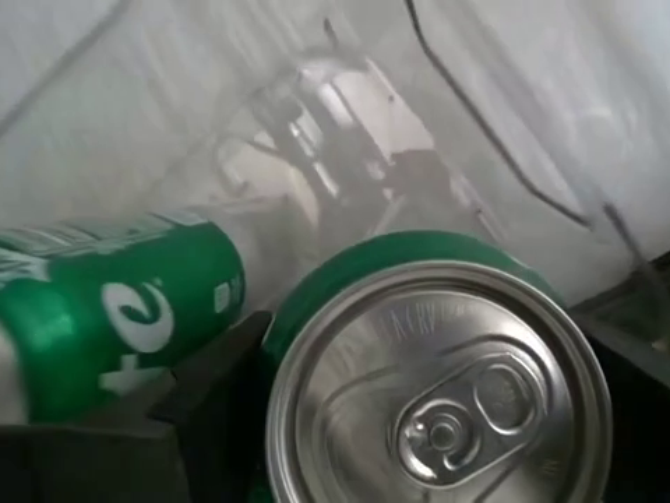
Need to know if point <265, 369> is further from the camera than point <620, 243>.
A) Yes B) No
B
How far away from the viewer does point <371, 94> sit?
A) 97 millimetres B) 415 millimetres C) 47 millimetres D) 201 millimetres
D
dist point <99, 203> to point <265, 369>?
A) 182 millimetres B) 123 millimetres
A
What distance is point <99, 203> from the camera at?
A) 107 millimetres B) 234 millimetres C) 49 millimetres D) 22 millimetres
B
